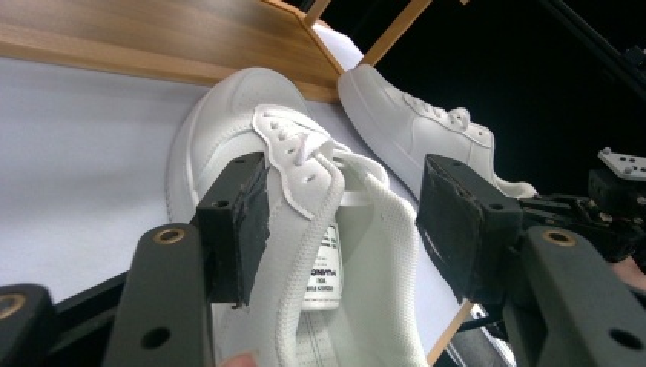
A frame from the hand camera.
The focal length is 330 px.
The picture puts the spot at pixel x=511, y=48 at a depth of 111.0 centimeters.
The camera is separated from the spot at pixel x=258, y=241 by 9.6 centimeters.
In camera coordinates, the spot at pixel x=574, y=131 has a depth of 103.0 centimeters.
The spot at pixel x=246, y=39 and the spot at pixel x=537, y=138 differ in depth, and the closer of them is the spot at pixel x=246, y=39.
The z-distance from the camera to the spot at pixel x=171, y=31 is 30.6 centimeters.
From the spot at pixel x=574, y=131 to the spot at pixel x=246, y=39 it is 108.4 centimeters.
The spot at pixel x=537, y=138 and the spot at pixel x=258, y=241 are 123.5 centimeters apart.
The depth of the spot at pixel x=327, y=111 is 41.7 centimeters.
